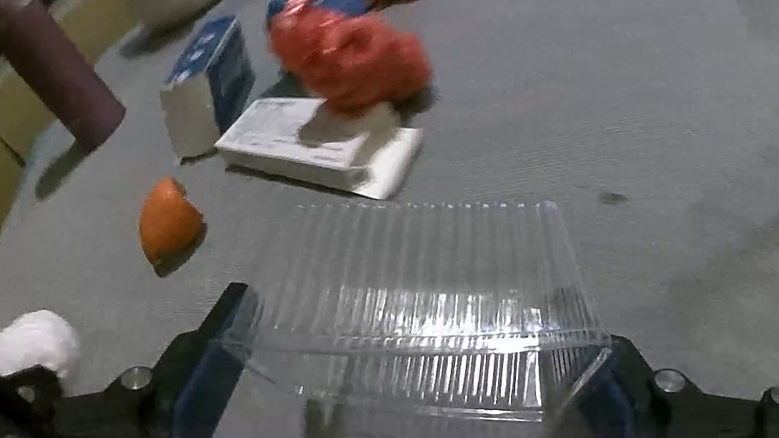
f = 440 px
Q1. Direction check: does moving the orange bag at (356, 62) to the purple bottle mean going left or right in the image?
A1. left

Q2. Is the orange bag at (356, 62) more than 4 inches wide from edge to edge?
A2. no

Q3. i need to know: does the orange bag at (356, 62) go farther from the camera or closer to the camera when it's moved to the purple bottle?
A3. farther

